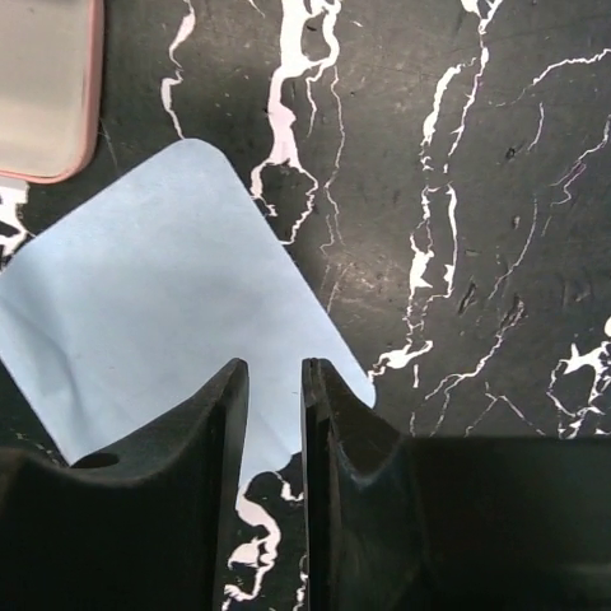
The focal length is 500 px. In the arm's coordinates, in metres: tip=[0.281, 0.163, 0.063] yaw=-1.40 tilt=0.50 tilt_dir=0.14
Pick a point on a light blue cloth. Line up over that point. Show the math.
Light blue cloth: at (166, 279)
Where the gripper would land: (274, 304)
Error right in the picture ≈ -0.041 m
Error up in the picture ≈ 0.010 m
Picture right, in the arm's axes = (cos(yaw), sin(yaw)) = (cos(-1.40), sin(-1.40)) = (0.170, -0.985)
Picture up, in the arm's axes = (-sin(yaw), cos(yaw)) = (0.985, 0.170)
Move = error right * picture right + error up * picture up = -0.041 * (0.170, -0.985) + 0.010 * (0.985, 0.170) = (0.003, 0.042) m
Target = tip + move = (0.281, 0.163) + (0.003, 0.042) = (0.284, 0.205) m
Distance to move = sqrt(0.003^2 + 0.042^2) = 0.042 m
Lined up before the move (within 0.02 m)? 0.042 >= 0.02, so no
